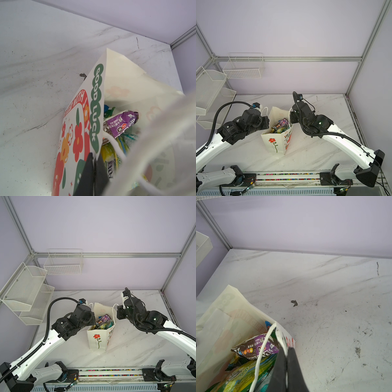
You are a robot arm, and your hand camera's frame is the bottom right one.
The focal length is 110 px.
What distance is point x=318, y=314 from the camera at? Answer: approx. 42.7 cm
What distance is point x=349, y=362 from the camera at? Answer: approx. 35.0 cm
What distance is point x=289, y=373 from the camera at? Answer: approx. 6.8 cm
What distance is point x=289, y=306 from the camera at? Answer: approx. 45.8 cm
What distance is point x=330, y=222 from the camera at? Answer: approx. 45.8 cm
